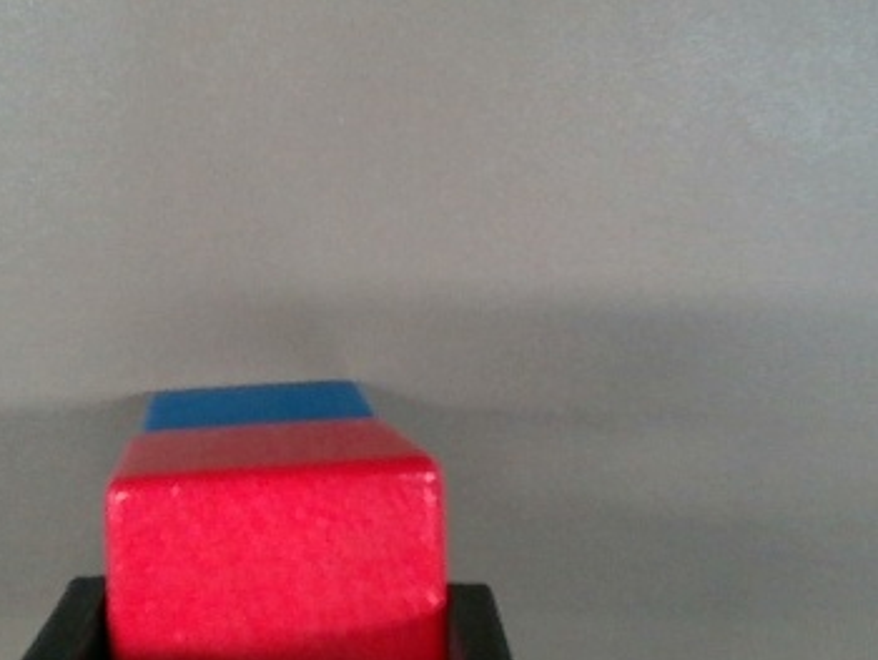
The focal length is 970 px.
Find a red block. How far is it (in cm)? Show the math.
Location: (277, 553)
Endpoints: (108, 623), (441, 604)
Apparent size = √((441 − 108)² + (623 − 604)²) = 334 px
Physical size ≈ 4.9 cm
Distance from the camera = focal length × physical size / apparent size = 970 × 4.9 / 334 = 14.2 cm
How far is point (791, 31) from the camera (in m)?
0.243
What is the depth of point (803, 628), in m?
0.262
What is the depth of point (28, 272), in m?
0.228
